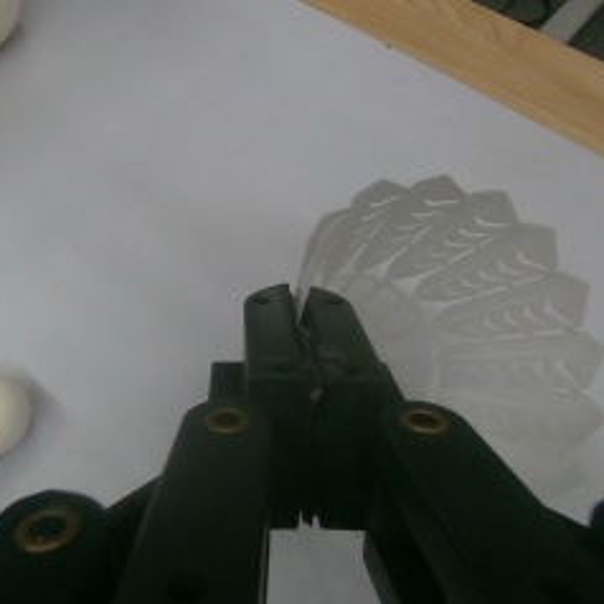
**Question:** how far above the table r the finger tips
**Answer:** Roughly 8 cm.

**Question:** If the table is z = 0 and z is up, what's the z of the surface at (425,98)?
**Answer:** Roughly 0 cm.

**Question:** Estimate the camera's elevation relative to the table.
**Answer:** Roughly 18 cm.

